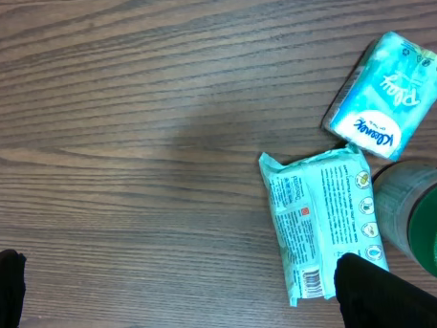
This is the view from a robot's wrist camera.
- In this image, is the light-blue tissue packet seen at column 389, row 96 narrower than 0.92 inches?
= No
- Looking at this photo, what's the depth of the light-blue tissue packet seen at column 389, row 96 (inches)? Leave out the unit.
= 8.1
